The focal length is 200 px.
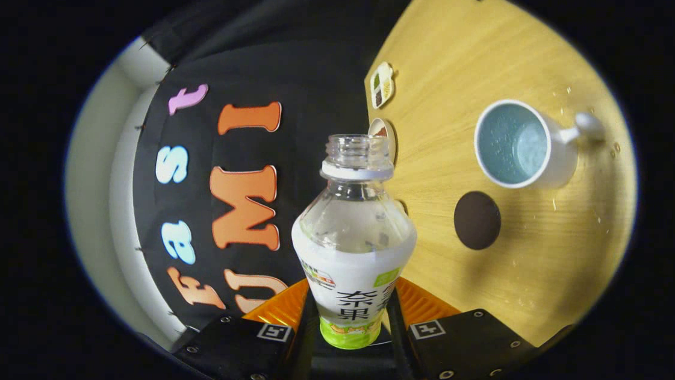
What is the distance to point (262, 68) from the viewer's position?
728 millimetres

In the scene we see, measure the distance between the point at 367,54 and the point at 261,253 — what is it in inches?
45.62

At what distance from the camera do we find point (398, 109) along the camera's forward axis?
522 millimetres

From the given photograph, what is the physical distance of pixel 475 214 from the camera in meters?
0.273

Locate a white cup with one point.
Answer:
(522, 145)

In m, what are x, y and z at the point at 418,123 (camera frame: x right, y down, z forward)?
(0.197, -0.190, 0.430)

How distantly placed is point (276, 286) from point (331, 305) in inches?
28.87

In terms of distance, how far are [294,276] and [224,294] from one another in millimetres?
373

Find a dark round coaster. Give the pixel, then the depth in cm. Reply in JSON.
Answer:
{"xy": [476, 219], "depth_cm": 26.9}

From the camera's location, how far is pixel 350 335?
0.115 metres

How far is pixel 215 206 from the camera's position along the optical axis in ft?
2.222

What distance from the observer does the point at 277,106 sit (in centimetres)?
72.4

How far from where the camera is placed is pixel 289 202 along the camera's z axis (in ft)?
2.300

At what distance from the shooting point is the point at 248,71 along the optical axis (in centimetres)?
72.2

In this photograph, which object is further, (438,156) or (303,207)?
(303,207)

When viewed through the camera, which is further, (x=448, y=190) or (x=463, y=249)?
(x=448, y=190)

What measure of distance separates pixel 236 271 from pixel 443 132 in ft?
2.867

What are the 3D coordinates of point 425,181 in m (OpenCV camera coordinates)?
(0.201, -0.023, 0.421)

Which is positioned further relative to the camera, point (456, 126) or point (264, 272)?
point (264, 272)
